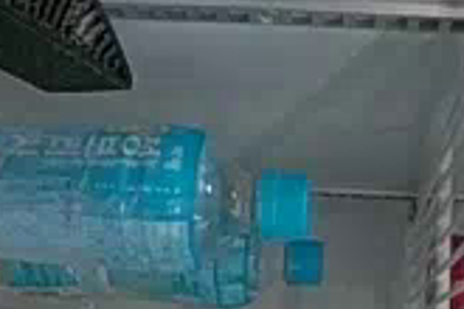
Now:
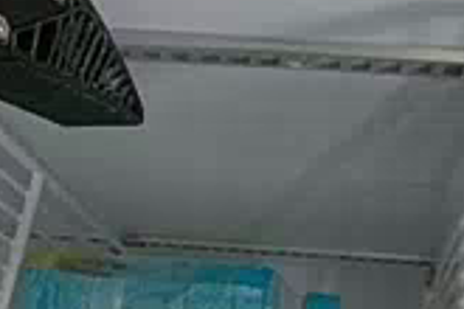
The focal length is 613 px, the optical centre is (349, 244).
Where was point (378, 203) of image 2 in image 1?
[357, 145]
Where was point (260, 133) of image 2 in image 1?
[233, 83]
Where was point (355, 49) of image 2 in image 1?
[332, 4]
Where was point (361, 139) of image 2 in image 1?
[337, 87]
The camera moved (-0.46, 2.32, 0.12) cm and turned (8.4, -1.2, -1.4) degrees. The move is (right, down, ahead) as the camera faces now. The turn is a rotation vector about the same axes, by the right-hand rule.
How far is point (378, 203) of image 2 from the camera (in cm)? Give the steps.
Match in image 1: (357, 145)
Lens distortion: small
Without the rotation = (357, 145) rotated by (-8.4, 1.2, 1.4) degrees = (371, 236)
Shift in y = 236 - 203 = 33 px
Pixels from centre = 236 - 244 = -8 px
Depth = (focal length * move down - pixels from centre * move ahead) / shift = (613 * 2.32 - (-8) * 0.12) / 33 = (1422.16 - (-0.96)) / 33 = 1423.12 / 33 = 43.1 cm
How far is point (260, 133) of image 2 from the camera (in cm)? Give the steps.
Match in image 1: (233, 83)
Lens distortion: small
Without the rotation = (233, 83) rotated by (-8.4, 1.2, 1.4) degrees = (252, 174)
Shift in y = 174 - 133 = 41 px
Pixels from centre = 174 - 244 = -70 px
Depth = (focal length * move down - pixels from centre * move ahead) / shift = (613 * 2.32 - (-70) * 0.12) / 41 = (1422.16 - (-8.4)) / 41 = 1430.56 / 41 = 34.9 cm
